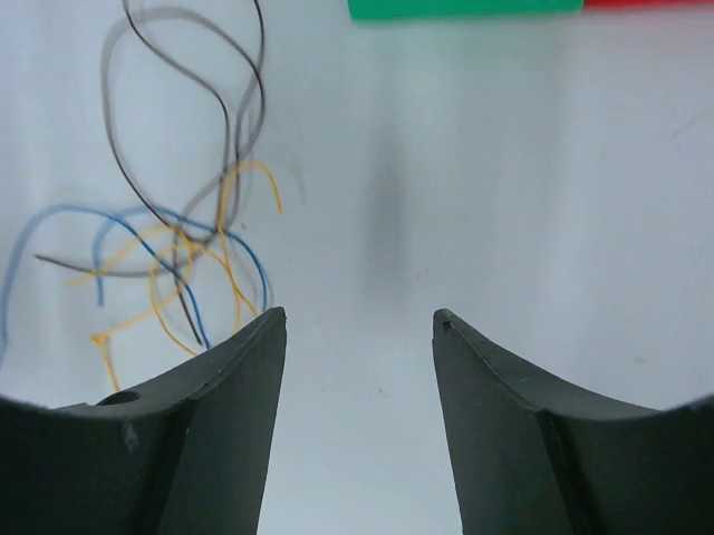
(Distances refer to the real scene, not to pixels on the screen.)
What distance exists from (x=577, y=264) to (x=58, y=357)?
1.263 feet

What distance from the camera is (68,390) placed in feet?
1.12

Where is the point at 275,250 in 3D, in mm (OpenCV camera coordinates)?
(-60, -14, 299)

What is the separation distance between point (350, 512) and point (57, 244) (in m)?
0.30

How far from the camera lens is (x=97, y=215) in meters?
0.32

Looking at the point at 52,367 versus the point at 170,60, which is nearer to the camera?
the point at 170,60

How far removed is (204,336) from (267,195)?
0.368ft

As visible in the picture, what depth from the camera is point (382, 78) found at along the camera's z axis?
27.4 centimetres

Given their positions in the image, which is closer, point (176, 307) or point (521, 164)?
point (521, 164)

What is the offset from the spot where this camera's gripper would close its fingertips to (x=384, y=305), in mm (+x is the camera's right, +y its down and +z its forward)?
(16, 7, 143)

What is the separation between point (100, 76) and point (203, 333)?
0.20 meters

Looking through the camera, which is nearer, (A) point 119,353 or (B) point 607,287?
(B) point 607,287

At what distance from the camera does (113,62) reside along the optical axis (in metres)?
0.30

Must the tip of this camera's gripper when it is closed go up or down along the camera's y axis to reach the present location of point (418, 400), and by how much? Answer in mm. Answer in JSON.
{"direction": "down", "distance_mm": 72}

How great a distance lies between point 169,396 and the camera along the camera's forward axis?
0.255ft

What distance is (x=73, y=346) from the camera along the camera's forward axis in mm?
335

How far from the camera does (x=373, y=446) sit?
30.6 cm

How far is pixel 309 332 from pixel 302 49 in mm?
187

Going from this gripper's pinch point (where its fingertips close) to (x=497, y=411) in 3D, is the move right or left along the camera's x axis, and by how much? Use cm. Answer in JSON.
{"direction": "right", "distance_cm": 2.6}

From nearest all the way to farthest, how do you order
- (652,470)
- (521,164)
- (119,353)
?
(652,470) < (521,164) < (119,353)

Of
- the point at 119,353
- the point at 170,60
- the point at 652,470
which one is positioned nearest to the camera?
the point at 652,470

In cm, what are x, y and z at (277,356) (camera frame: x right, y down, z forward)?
(-2.6, 2.6, 13.5)

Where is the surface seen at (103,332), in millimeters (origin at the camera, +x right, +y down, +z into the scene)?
(-197, 47, 329)

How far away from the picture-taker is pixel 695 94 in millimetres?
247

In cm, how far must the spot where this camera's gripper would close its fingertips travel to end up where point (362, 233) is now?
14.5

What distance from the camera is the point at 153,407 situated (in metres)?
0.07

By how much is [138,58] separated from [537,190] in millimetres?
280
